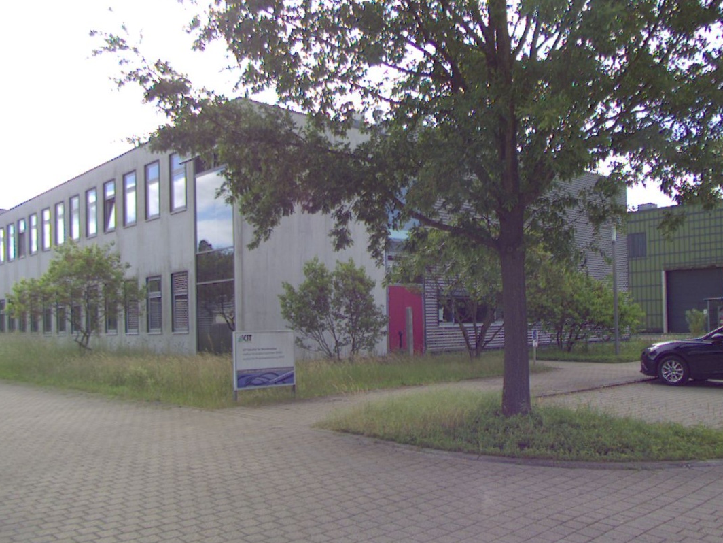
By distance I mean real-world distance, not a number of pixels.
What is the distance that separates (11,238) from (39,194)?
4701 mm

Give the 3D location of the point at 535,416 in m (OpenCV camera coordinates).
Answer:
(2.13, 1.71, 8.20)

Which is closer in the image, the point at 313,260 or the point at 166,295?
the point at 313,260

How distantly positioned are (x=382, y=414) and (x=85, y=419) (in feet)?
15.6

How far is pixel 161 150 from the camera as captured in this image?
7.55 m

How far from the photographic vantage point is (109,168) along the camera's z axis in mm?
27281

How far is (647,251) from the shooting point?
56.6m

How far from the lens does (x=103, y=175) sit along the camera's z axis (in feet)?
90.8

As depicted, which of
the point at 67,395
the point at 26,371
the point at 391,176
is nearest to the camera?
the point at 391,176

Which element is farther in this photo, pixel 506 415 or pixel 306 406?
pixel 306 406

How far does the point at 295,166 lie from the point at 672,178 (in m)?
4.51

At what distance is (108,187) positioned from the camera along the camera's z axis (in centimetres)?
2790

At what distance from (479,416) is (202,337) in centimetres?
1545

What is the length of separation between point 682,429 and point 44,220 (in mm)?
31911

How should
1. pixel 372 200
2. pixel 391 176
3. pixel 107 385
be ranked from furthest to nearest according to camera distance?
pixel 107 385
pixel 372 200
pixel 391 176

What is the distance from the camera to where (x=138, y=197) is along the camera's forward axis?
2525 cm

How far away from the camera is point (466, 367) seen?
16072mm

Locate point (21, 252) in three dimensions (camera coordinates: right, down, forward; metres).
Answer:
(-18.24, -0.92, 36.18)

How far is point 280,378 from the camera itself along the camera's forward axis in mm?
12177

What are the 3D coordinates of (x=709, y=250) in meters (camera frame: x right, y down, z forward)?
(27.18, -1.58, 53.11)

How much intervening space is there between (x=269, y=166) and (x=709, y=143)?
576cm

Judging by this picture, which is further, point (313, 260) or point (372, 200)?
point (313, 260)

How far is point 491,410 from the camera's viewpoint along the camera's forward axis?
889 cm
